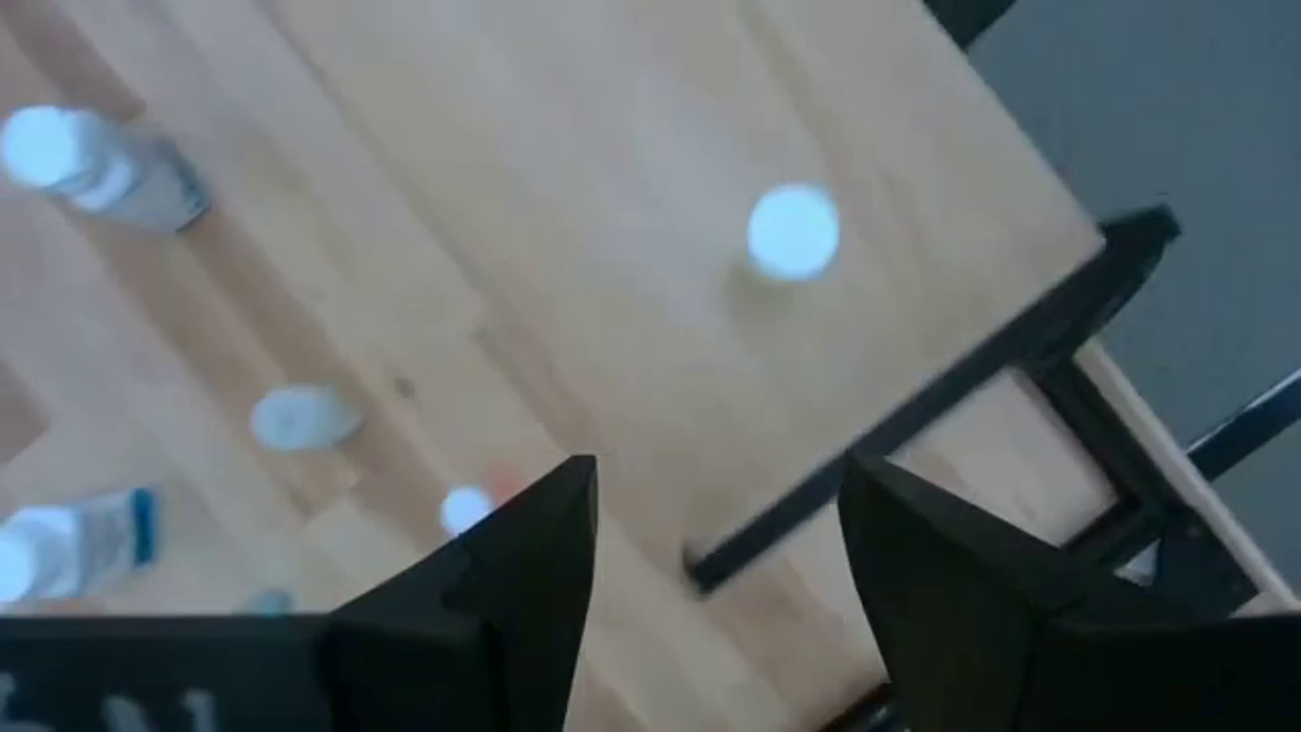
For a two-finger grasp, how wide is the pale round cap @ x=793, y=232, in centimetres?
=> About 2.5 cm, judging by the image.
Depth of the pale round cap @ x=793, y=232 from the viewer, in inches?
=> About 7.3 in.
